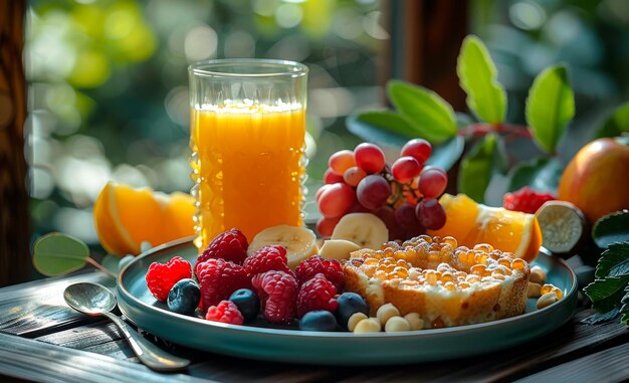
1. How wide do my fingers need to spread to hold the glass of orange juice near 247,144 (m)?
0.066 m
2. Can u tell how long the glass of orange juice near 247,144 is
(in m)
0.105 m
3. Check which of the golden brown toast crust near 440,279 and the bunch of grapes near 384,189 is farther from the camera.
the bunch of grapes
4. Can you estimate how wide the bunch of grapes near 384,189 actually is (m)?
0.072 m
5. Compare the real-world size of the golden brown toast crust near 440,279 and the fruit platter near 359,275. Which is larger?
the fruit platter
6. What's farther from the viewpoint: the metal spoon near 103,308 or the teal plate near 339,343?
the metal spoon
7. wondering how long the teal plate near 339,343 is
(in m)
0.203 m
